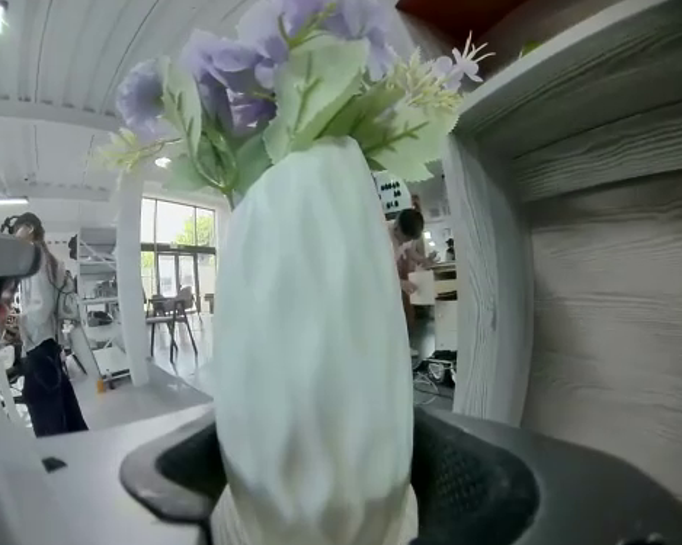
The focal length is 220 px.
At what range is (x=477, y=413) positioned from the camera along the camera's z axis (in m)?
0.167

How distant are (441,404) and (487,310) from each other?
95.2cm

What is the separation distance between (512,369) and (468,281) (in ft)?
0.408

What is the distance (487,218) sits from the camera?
18.0cm

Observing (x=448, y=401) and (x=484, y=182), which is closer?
(x=484, y=182)

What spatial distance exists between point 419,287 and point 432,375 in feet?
1.746

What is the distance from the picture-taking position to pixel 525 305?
7.89 inches

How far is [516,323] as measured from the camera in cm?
19.1

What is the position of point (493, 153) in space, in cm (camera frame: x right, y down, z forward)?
(15.0, -12.1, 18.6)

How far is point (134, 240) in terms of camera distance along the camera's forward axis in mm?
1807

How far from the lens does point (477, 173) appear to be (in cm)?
17.9

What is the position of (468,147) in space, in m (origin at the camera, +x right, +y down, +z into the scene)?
(0.115, -0.115, 0.176)

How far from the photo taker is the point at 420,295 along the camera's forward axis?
4.285 feet

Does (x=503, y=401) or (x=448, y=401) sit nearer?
(x=503, y=401)

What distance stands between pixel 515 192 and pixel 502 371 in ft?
0.607

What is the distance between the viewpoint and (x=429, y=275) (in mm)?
1266
